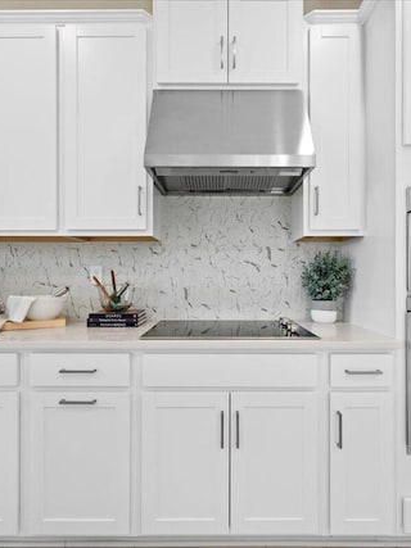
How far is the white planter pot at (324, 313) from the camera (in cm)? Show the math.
Edges: (309, 311), (338, 311)
Real size ≈ 15.0 cm
Size in the image = 338 − 309 = 29 px
Focal length ≈ 470 px
Depth = focal length × real size ÷ size in the image = 470 × 15.0 ÷ 29 = 243.1 cm
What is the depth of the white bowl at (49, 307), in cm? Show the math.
Edges: (29, 309), (66, 308)
Real size ≈ 18.4 cm
Size in the image = √((66 − 29)² + (309 − 308)²) = 37 px
Depth = focal length × real size ÷ size in the image = 470 × 18.4 ÷ 37 = 233.7 cm
